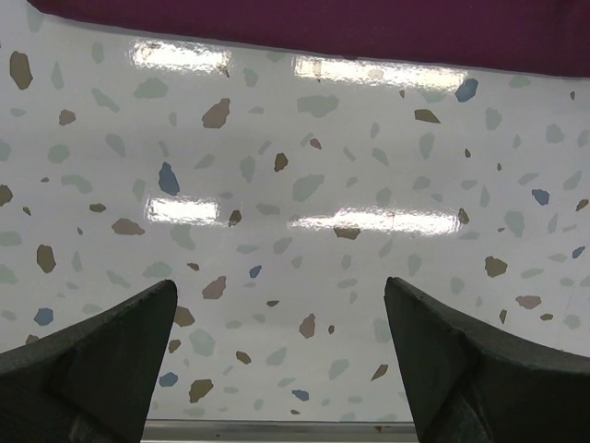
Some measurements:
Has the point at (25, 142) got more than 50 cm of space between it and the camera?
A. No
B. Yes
A
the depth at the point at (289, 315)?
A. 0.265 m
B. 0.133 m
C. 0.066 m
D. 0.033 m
A
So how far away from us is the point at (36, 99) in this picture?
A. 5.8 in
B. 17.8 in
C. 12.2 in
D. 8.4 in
D
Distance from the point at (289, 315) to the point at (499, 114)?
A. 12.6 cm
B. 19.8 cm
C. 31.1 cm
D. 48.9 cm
B
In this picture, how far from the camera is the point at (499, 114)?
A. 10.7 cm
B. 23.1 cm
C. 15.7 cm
B
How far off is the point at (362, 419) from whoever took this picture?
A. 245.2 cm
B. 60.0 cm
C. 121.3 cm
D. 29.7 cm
D
